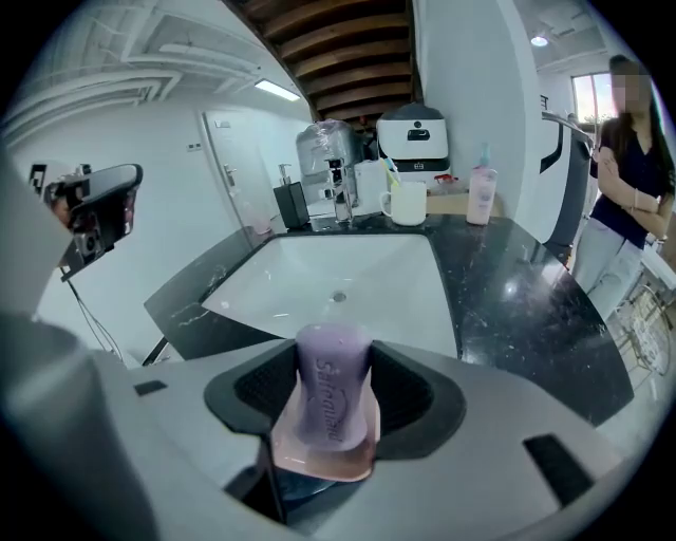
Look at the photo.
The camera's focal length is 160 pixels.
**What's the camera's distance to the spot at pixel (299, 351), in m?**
0.088 meters

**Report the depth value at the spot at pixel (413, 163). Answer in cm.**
98.0 centimeters

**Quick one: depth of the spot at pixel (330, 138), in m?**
1.099 meters

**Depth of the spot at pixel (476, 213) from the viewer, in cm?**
29.7 centimeters

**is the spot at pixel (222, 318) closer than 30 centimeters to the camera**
yes

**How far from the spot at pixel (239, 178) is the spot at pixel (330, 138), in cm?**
174.4 centimeters

